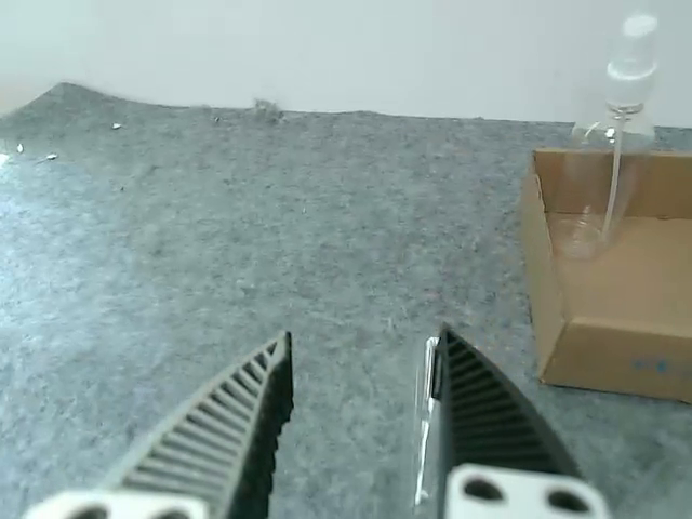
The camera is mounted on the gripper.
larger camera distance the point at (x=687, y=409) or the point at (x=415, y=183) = the point at (x=415, y=183)
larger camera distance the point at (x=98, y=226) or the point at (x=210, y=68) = the point at (x=210, y=68)
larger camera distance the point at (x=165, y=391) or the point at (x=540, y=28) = the point at (x=540, y=28)
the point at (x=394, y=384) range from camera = 25.8 cm
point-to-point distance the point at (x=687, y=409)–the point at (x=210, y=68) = 49.7 cm
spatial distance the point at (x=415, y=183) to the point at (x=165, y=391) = 24.6 cm
